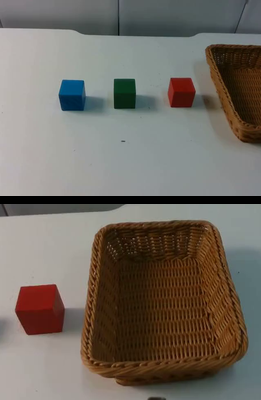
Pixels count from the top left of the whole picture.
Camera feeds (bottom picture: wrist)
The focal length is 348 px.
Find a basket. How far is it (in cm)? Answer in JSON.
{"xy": [160, 299], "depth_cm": 55.6}
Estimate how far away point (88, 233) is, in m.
0.683
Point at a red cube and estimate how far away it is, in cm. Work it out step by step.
Pixel: (40, 309)
Endpoints: (38, 286), (41, 334)
Span in pixels = √((41 - 38)² + (334 - 286)²) = 48 px
Real span ≈ 6.9 cm
Depth = focal length · real span / span in pixels = 348 · 6.9 / 48 = 50.0 cm
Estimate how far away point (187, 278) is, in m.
0.588
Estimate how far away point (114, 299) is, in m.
0.538
